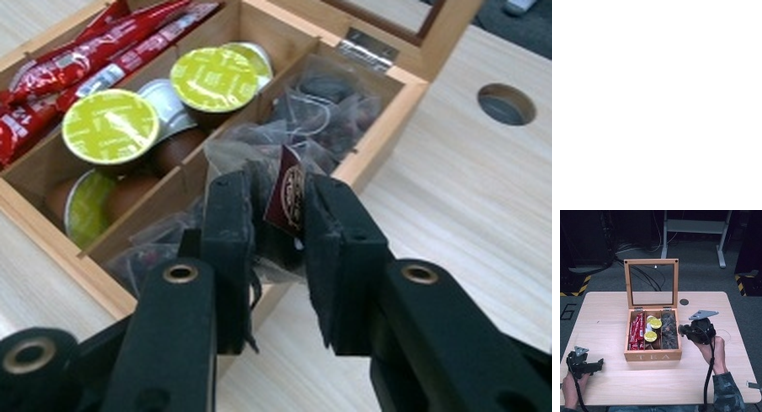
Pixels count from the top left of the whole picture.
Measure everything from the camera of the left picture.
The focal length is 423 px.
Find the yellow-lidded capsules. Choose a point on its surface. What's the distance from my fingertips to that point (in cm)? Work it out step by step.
Where the fingertips would meet: pixel (272, 203), depth ≈ 11.2 cm
Yellow-lidded capsules: pixel (111, 126), depth ≈ 23.5 cm
Ahead = object depth − fingertip depth = 23.5 − 11.2 = 12.3 cm
Right of the fingertips ≈ -8.0 cm
Down from the fingertips ≈ -3.6 cm
Total distance = √(ahead² + right² + down²) = √(12.3² + (-8.0)² + (-3.6)²) = 15.1 cm
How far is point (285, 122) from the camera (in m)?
0.262
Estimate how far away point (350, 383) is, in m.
0.242
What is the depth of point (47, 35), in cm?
28.6
